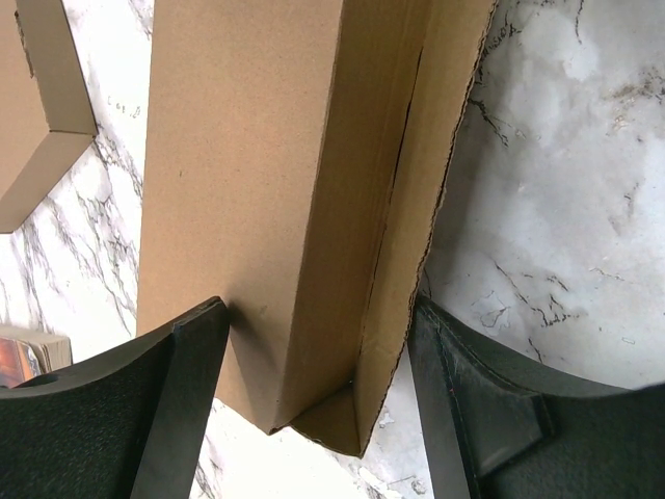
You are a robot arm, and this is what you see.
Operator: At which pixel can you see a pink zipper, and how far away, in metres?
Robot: I can't find the pink zipper in this picture.
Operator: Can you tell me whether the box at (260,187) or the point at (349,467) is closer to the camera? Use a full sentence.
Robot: Of the box at (260,187) and the point at (349,467), nearest the camera position is the box at (260,187).
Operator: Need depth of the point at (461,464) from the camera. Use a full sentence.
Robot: The range from the camera to the point at (461,464) is 0.087 metres.
